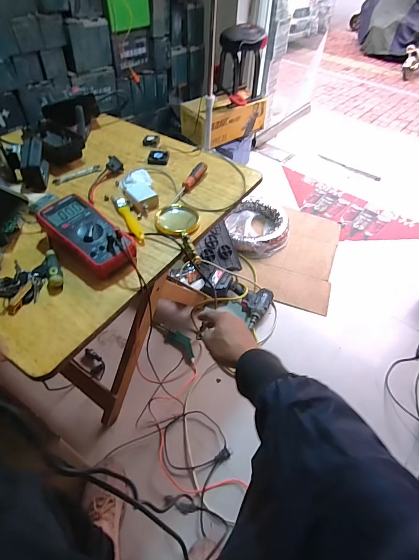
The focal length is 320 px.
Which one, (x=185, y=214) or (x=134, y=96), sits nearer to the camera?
(x=185, y=214)

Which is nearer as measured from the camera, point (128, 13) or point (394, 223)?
point (128, 13)

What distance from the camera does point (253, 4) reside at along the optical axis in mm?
1512

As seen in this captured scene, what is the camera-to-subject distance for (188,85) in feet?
5.788

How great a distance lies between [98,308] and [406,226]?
154.9 cm

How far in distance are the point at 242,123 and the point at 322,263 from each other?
0.823m

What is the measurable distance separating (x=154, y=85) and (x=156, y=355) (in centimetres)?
133.1

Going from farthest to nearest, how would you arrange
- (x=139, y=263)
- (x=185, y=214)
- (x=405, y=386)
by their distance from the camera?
(x=405, y=386) → (x=185, y=214) → (x=139, y=263)

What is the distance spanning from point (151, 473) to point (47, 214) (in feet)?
2.230

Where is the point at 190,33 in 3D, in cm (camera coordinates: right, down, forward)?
(-9.5, -122.5, 159.3)

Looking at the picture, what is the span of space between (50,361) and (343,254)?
1.270 meters

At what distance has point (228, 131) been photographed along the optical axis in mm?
1595

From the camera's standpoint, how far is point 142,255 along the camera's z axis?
0.600 meters

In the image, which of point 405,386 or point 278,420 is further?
point 405,386

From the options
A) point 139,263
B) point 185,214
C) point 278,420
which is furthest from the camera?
point 185,214

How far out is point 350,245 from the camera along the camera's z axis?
1445 mm

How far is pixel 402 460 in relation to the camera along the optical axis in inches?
34.38

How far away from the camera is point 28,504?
39.3 centimetres

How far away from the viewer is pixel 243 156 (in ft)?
5.741

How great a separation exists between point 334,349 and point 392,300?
391 millimetres

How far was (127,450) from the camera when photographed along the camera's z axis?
857mm

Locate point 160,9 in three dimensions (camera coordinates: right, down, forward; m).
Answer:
(-0.218, -1.195, 1.414)

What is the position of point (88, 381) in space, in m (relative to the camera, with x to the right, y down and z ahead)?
(-0.330, 0.277, 0.872)
